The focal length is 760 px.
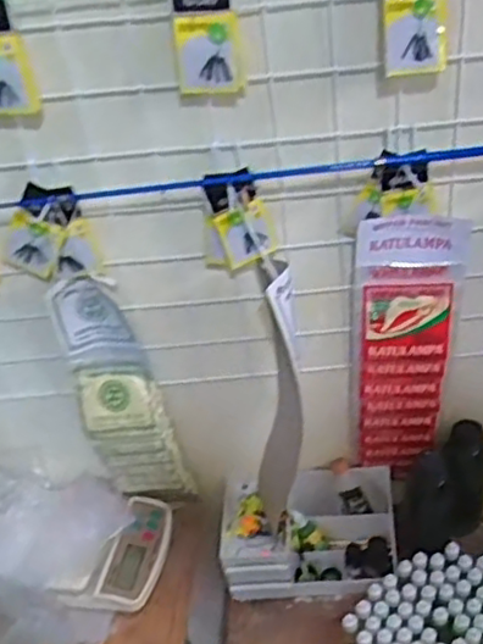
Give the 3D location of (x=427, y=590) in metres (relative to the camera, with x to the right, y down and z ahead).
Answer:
(0.233, 0.337, 0.907)

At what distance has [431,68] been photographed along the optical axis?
26.59 inches

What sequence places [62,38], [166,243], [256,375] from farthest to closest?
[256,375]
[166,243]
[62,38]

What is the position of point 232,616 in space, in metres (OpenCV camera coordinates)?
(-0.013, 0.392, 0.978)

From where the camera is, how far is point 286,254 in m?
0.83

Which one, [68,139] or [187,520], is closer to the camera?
[68,139]

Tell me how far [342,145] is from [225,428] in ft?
1.29

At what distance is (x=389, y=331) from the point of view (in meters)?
0.85

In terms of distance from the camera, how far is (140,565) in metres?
0.93

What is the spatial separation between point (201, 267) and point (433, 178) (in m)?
0.25

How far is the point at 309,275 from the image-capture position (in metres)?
0.83

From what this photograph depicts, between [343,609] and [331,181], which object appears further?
[343,609]

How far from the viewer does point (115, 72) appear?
0.72 meters

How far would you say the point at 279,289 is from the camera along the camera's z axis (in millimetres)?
768

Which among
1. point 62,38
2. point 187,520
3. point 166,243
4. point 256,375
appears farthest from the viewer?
point 187,520

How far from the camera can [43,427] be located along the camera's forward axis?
0.97 meters

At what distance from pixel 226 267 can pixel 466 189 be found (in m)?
0.26

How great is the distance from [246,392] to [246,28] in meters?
0.41

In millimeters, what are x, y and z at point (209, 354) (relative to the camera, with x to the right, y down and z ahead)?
(-36, 40, 900)

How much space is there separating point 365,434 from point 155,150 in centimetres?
43.4

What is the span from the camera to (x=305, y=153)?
29.84 inches

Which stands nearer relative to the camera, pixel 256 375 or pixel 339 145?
pixel 339 145

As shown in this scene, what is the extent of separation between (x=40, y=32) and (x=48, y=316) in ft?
0.94
